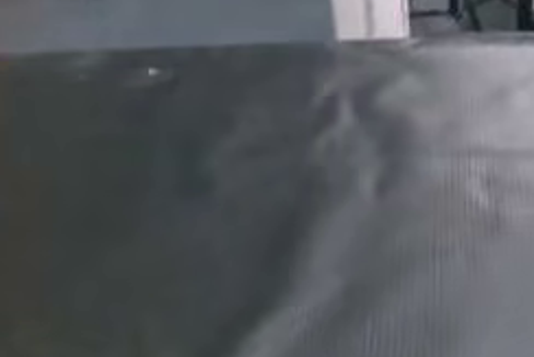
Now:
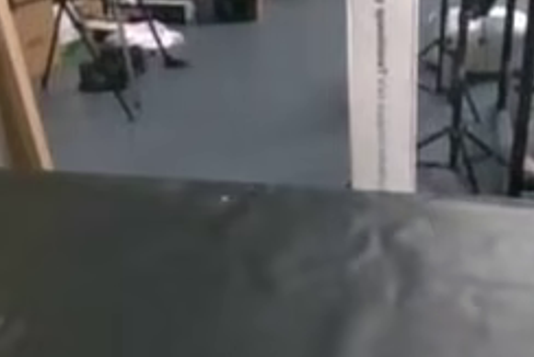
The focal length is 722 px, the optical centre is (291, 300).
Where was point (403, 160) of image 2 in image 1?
[392, 4]
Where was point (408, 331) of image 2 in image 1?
[393, 232]
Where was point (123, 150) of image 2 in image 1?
[94, 29]
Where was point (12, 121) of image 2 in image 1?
out of view
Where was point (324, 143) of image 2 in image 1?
[311, 0]
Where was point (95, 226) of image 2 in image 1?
out of view
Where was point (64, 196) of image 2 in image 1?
out of view
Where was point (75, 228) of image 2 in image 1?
out of view
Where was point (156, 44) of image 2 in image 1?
out of view
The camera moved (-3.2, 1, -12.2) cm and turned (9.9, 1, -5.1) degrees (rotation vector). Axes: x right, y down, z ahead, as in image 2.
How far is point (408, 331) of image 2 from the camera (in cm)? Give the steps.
Match in image 1: (393, 232)
Lens distortion: small
With the camera's turn undone = (393, 232) rotated by (-9.9, -1, 5.1) degrees = (380, 366)
Shift in y = 366 - 331 = 35 px
Pixels from centre = 366 - 300 = 66 px
Depth = (focal length × move down - pixels from centre × move ahead) / shift = (722 × 1 - 66 × (-12.2)) / 35 = (722 - (-805.2)) / 35 = 1527.2 / 35 = 43.6 cm
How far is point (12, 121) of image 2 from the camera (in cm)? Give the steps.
Match in image 1: out of view, so can't triangulate
Depth by eye ≈ 131.2 cm
